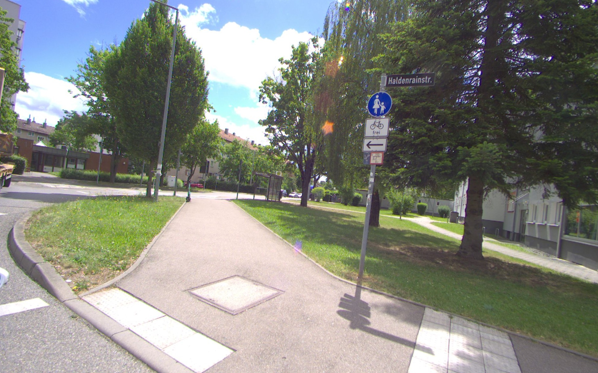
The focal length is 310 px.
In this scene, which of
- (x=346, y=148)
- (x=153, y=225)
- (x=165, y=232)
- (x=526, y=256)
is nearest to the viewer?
(x=165, y=232)

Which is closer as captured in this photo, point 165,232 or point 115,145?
point 165,232

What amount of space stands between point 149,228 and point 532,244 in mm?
19635

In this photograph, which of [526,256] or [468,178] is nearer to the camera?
[468,178]

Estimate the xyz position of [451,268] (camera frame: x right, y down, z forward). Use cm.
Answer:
(369, 192, 744)

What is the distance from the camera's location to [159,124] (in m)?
15.2

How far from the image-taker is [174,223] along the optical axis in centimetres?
866

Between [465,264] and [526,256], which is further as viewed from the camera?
[526,256]

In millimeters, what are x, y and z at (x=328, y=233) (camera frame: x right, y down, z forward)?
(1028, 1578, 10875)

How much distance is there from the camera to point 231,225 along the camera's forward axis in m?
9.66

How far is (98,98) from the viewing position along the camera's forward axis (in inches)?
1254

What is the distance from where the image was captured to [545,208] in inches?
654

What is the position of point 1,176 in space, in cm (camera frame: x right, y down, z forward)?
(-911, -29, 956)

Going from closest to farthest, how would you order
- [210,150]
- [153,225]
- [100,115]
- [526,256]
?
[153,225] → [526,256] → [100,115] → [210,150]

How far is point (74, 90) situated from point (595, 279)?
44.5 metres

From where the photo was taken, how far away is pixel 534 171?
7260 mm

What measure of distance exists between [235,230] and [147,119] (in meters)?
9.37

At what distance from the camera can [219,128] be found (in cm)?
4661

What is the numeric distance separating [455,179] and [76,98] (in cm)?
4070

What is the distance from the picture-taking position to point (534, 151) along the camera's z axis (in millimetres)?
7436

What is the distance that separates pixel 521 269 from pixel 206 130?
41330 millimetres

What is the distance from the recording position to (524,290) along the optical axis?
6013 millimetres

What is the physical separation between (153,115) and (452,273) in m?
14.3
